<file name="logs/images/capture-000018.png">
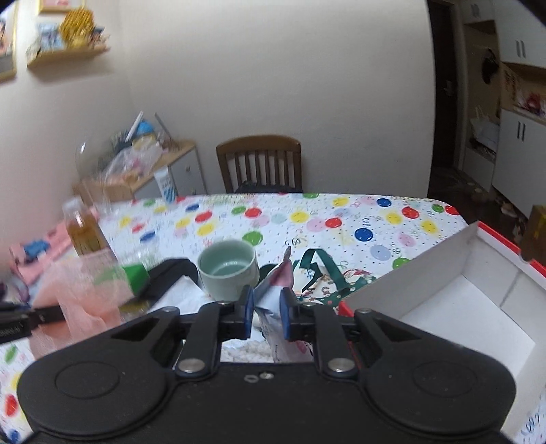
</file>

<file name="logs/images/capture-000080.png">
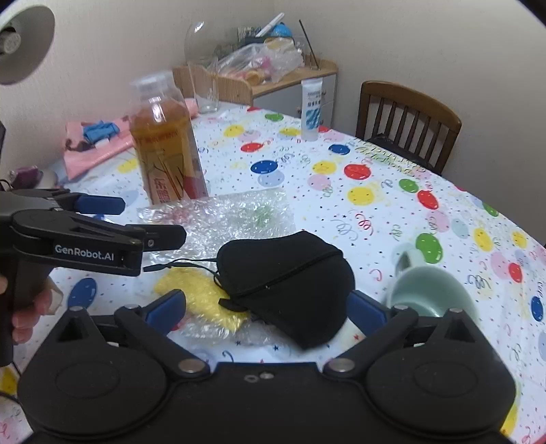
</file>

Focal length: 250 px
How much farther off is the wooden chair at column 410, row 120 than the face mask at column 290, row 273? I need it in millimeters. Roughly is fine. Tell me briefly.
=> My estimate is 662 mm.
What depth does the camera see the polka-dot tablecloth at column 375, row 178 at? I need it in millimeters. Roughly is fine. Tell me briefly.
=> Roughly 382 mm.
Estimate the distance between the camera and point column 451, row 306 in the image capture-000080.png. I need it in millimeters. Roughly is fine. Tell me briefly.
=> 166 mm from the camera.
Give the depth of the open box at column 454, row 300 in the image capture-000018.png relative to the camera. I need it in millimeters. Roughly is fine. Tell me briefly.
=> About 306 mm.
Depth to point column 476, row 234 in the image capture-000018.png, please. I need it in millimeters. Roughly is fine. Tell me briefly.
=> I'd estimate 297 mm.
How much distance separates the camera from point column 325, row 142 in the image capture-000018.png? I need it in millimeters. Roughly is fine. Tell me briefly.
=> I'd estimate 1201 mm.
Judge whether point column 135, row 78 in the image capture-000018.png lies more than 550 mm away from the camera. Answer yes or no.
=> yes
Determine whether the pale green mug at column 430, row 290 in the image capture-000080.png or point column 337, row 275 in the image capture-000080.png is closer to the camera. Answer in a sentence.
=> The pale green mug at column 430, row 290 in the image capture-000080.png is the nearer one.
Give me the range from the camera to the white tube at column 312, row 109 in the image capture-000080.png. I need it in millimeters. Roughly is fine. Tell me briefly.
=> That's 418 mm.
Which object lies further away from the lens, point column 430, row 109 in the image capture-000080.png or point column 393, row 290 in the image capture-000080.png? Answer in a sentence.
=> Point column 430, row 109 in the image capture-000080.png, it's more distant.
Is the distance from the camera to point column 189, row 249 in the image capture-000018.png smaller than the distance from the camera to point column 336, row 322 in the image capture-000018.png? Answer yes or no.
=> no
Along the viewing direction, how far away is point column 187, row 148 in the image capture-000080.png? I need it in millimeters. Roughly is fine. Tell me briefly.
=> I'd say 242 mm.
